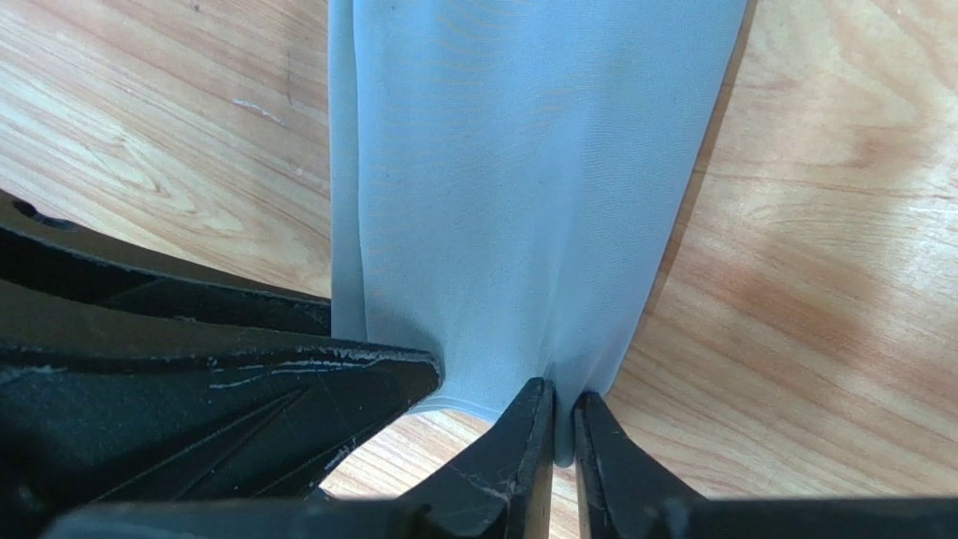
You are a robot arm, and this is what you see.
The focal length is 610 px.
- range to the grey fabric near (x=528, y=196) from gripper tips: 0.051 metres
